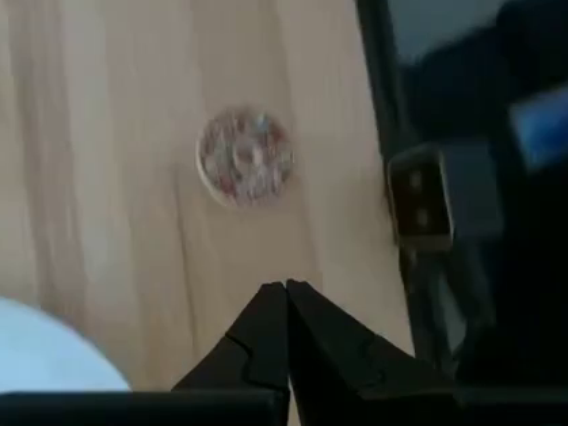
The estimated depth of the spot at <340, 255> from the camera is 0.244 metres.
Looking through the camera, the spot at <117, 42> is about 0.231 metres away.
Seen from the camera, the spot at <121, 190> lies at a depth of 0.222 metres.
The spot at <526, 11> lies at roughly 0.292 metres from the camera.
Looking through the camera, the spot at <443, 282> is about 0.254 metres away.
